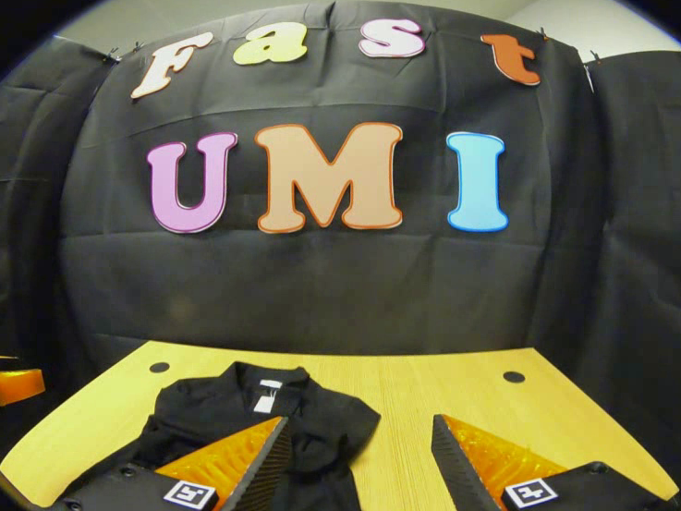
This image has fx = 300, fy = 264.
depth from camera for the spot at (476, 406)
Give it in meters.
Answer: 0.471
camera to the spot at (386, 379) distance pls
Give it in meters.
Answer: 0.603
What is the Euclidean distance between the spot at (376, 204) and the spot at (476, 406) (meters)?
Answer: 0.567
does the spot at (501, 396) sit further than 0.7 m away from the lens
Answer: no
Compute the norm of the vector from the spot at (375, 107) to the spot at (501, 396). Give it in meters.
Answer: 0.831
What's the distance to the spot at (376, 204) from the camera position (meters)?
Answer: 0.751
